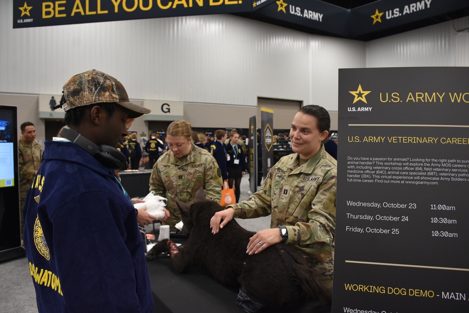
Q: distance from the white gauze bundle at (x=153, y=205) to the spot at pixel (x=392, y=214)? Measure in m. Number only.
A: 1.098
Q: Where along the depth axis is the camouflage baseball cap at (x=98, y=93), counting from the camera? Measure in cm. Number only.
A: 119.4
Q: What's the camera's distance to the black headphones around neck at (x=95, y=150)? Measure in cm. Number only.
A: 119.4
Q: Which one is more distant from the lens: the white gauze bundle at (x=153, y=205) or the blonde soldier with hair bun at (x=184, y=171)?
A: blonde soldier with hair bun
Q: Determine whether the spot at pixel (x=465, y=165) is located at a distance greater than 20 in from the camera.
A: Yes
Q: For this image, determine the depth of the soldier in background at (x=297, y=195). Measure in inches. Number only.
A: 72.5
